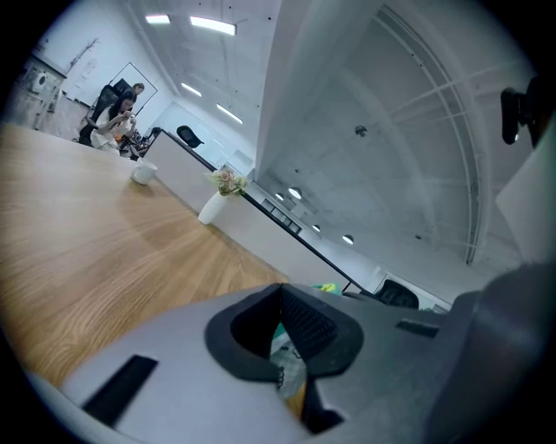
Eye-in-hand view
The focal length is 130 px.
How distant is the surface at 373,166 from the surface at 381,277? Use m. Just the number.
5.099
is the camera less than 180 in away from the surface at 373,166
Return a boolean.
true
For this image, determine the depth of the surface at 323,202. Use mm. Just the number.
5583
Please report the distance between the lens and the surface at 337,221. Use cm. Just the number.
605.6
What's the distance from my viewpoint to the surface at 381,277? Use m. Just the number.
4.755
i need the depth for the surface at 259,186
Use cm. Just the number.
656.6
